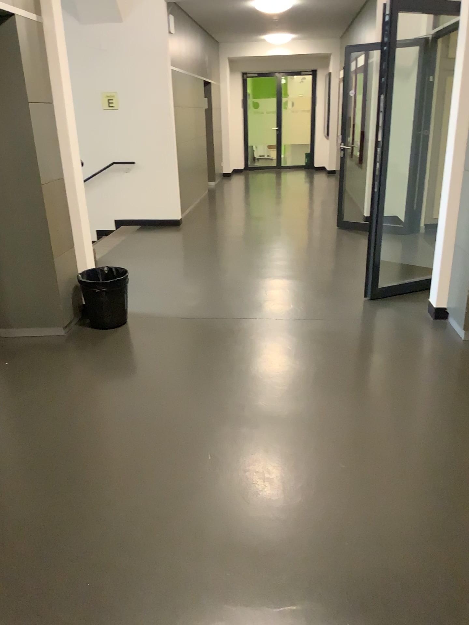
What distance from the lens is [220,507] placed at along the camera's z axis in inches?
82.8

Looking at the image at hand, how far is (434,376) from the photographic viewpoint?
3086 mm

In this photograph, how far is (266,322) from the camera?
3943 millimetres

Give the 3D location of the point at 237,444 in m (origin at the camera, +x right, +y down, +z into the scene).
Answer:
(0.02, 0.67, 2.51)

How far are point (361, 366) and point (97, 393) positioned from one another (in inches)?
63.0

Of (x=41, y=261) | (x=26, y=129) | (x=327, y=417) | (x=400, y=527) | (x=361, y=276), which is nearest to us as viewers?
(x=400, y=527)

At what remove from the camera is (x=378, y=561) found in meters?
1.82

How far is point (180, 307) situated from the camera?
429 centimetres

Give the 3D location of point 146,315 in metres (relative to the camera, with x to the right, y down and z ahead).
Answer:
(-0.69, 0.07, 4.16)

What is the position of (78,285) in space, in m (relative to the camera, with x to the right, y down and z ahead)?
(-1.13, -0.15, 3.78)

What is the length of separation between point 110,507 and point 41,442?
645 mm

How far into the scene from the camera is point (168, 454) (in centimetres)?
245

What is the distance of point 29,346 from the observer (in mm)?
3660

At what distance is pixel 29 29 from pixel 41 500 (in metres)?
2.83

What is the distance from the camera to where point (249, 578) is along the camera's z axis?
177 cm

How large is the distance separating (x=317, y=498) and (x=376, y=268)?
102 inches

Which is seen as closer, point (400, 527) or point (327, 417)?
point (400, 527)

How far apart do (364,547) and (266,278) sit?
3261 mm

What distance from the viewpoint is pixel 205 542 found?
1934mm

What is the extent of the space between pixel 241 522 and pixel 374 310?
97.1 inches

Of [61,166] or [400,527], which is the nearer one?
[400,527]

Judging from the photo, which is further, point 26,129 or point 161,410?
point 26,129

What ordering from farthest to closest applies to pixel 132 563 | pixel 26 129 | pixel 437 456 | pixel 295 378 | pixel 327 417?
pixel 26 129 > pixel 295 378 > pixel 327 417 > pixel 437 456 > pixel 132 563
